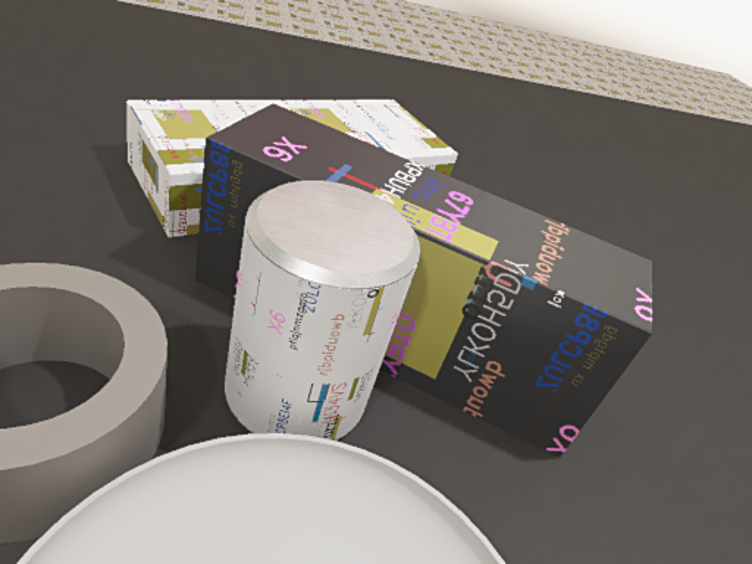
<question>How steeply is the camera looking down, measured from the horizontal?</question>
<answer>37°</answer>
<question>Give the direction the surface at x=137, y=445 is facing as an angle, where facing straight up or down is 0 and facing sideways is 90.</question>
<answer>90°</answer>
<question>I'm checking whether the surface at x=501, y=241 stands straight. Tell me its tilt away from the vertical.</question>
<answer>90°</answer>
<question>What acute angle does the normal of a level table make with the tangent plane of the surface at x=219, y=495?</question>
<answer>63°</answer>
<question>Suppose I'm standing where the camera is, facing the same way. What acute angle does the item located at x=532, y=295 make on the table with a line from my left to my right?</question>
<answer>23°</answer>
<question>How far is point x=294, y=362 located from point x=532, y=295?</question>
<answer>0.11 m</answer>
